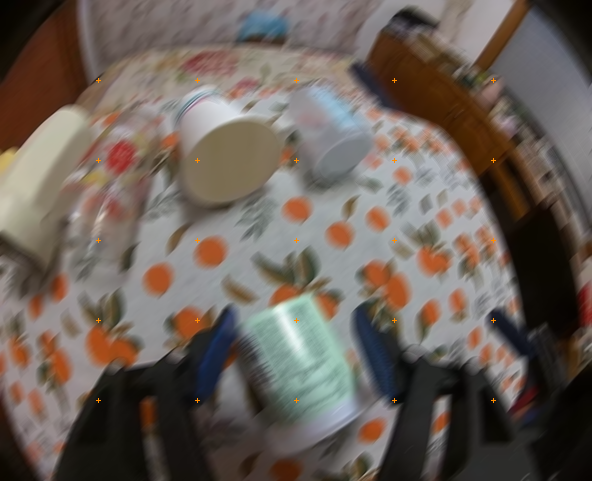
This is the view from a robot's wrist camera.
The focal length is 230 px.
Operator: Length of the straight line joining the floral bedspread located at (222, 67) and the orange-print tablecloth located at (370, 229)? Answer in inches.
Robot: 39.3 inches
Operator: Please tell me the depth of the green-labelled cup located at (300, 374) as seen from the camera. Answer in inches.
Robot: 3.7 inches
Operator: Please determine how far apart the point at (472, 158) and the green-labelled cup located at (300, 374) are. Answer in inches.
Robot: 55.2 inches
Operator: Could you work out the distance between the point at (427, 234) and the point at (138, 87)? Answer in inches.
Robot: 39.9 inches
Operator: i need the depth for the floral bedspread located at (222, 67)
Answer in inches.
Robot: 27.4 inches
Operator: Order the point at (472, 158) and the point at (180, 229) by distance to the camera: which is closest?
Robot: the point at (180, 229)
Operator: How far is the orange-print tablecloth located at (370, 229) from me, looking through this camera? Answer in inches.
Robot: 7.2 inches
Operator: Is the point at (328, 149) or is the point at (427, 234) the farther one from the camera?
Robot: the point at (427, 234)
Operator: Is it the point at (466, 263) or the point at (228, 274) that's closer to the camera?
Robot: the point at (228, 274)
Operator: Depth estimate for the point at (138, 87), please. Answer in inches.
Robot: 21.2 inches
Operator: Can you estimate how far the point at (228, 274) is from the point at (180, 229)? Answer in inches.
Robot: 1.9 inches
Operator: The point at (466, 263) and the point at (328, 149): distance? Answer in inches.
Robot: 7.7 inches
